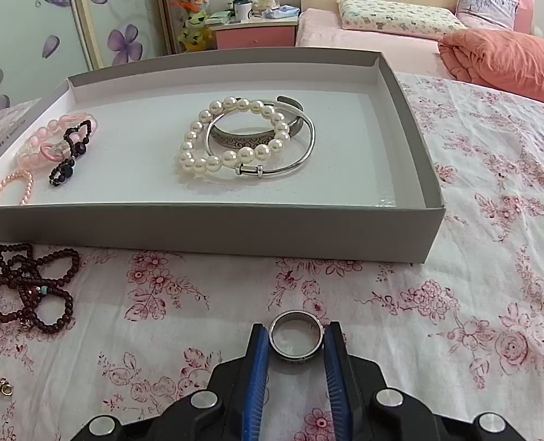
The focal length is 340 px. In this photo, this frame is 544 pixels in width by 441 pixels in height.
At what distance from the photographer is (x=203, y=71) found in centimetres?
29.1

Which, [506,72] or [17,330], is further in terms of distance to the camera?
[506,72]

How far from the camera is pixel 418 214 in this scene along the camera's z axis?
0.397 feet

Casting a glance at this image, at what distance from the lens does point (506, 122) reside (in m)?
0.239

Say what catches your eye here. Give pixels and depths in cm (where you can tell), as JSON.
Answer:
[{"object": "silver ring", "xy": [298, 343]}, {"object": "pink nightstand", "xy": [254, 34], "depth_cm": 165.3}, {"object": "white pearl bracelet", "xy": [237, 136]}, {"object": "orange pillow", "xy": [534, 70], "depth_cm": 73.2}, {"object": "tray", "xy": [199, 229], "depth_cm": 14.2}]

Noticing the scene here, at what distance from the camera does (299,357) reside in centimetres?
11.5

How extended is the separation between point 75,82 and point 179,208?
292 mm

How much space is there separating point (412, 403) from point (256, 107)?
0.645 ft

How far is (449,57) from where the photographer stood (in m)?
1.104

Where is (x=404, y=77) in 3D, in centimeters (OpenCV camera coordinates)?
(13.0, -14.8, 30.3)

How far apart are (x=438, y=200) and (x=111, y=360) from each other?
0.495 feet

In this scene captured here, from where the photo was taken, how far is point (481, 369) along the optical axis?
0.347 ft

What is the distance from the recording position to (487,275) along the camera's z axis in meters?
0.137

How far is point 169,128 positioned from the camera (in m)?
0.246

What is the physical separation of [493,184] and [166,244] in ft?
0.640

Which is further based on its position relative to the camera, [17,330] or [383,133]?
[383,133]

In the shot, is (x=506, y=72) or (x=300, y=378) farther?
(x=506, y=72)

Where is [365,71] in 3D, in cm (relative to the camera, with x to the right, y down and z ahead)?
(7.9, -13.3, 27.0)
